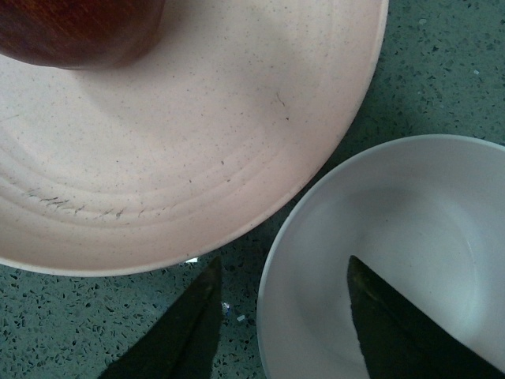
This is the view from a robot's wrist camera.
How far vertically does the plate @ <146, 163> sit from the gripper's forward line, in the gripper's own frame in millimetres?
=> You need 9mm up.
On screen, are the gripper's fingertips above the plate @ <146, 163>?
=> No.
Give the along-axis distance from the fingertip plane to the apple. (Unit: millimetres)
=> Roughly 26mm.
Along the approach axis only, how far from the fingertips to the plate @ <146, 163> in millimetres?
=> Around 56mm to go.
